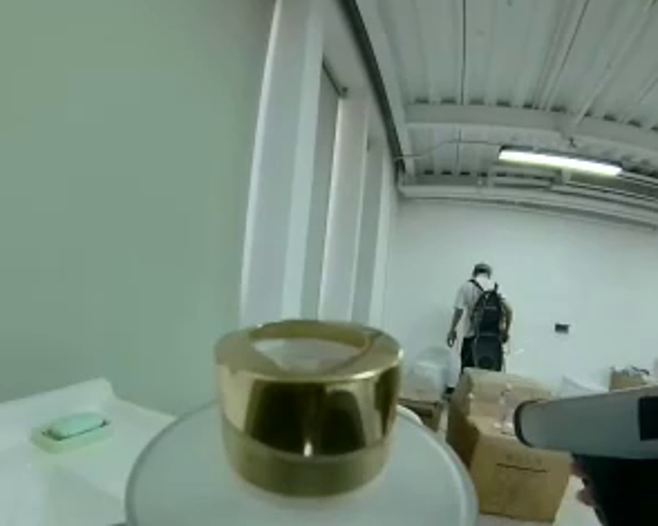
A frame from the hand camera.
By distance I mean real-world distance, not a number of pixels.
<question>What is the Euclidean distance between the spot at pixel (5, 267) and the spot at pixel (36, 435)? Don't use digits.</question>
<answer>thirty-five centimetres</answer>
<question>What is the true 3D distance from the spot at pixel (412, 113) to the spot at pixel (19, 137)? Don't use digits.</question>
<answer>three hundred twenty-three centimetres</answer>
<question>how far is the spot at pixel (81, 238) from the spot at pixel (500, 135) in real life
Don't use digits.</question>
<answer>three hundred eighty-three centimetres</answer>
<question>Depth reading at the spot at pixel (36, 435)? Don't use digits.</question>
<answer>thirty-seven centimetres</answer>
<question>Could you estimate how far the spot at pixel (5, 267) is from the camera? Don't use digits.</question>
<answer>fifty centimetres</answer>
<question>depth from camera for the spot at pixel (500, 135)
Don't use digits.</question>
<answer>three hundred forty-four centimetres</answer>
